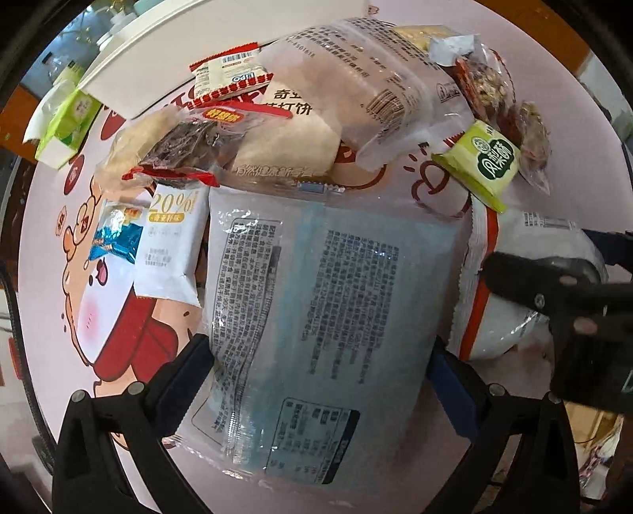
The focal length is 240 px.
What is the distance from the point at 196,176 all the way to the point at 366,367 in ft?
0.378

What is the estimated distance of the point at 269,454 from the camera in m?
0.078

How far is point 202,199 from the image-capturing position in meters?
0.117

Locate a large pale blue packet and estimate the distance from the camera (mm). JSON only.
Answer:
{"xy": [317, 316], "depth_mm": 89}

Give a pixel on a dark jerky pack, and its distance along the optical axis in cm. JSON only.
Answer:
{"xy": [182, 142], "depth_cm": 10.9}

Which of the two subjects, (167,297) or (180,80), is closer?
(167,297)

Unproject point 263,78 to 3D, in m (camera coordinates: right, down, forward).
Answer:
(-0.039, -0.145, 0.142)

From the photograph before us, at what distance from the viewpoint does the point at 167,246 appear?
0.375ft

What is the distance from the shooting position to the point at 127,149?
0.405 ft

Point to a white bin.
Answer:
(158, 59)

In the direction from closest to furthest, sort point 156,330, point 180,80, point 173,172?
1. point 173,172
2. point 156,330
3. point 180,80

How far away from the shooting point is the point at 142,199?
0.148 metres

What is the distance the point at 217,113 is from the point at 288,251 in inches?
4.49

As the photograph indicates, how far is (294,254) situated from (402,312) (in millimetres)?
48

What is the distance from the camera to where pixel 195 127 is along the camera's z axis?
11.3cm

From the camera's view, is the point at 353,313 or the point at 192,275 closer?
the point at 353,313

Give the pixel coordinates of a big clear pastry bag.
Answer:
[356, 91]

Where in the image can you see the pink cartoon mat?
(99, 316)

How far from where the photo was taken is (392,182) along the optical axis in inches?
5.00

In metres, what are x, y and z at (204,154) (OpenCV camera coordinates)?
(-0.060, -0.061, 0.112)

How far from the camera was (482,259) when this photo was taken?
9.9 centimetres

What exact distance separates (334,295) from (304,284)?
1.2cm
